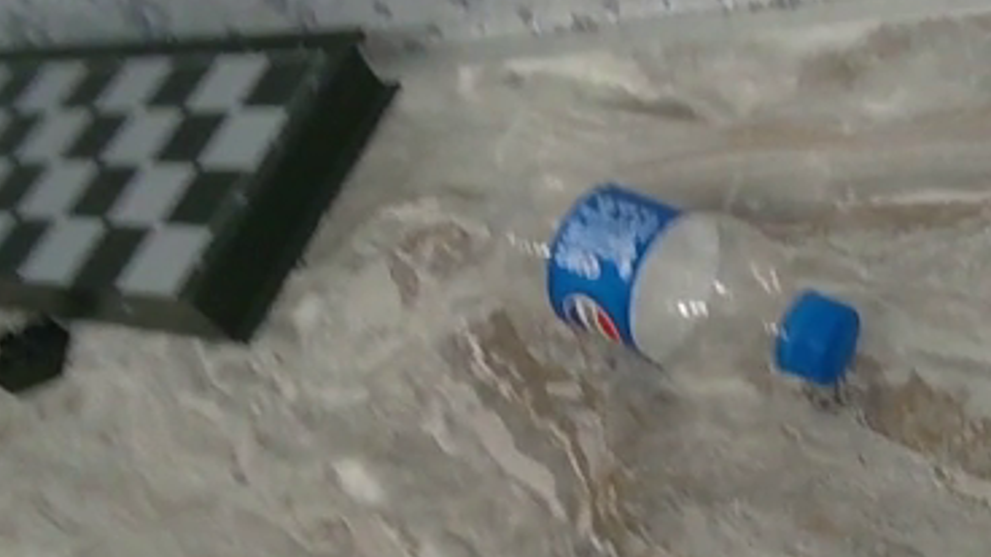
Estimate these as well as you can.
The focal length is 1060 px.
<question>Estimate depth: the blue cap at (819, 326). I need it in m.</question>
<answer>0.359 m, roughly.</answer>
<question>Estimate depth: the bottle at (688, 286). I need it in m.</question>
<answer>0.378 m, roughly.</answer>
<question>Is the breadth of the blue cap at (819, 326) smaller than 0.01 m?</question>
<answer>Nope</answer>
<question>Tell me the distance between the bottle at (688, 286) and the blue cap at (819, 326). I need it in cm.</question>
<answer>Approximately 5.0 cm.</answer>
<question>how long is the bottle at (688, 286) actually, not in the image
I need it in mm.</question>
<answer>I'd guess 121 mm.</answer>
